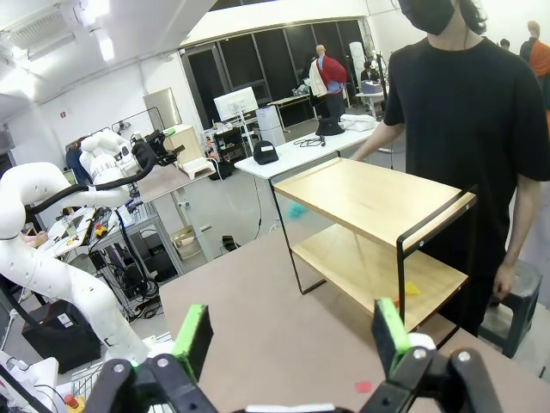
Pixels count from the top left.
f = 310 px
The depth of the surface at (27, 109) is 405 cm.
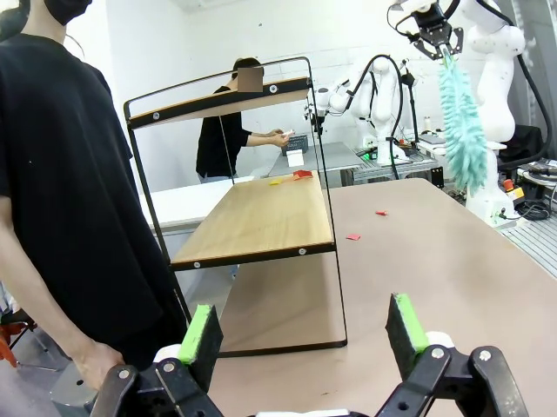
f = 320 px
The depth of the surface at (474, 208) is 90 cm.
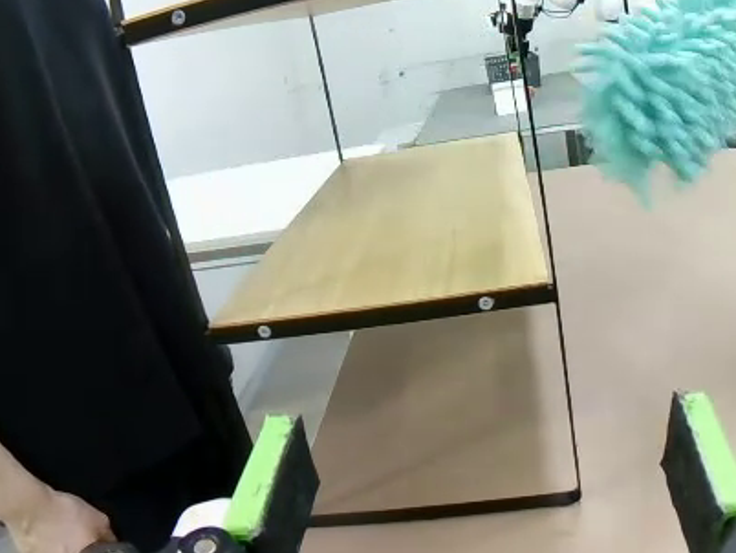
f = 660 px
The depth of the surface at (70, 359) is 53 cm.
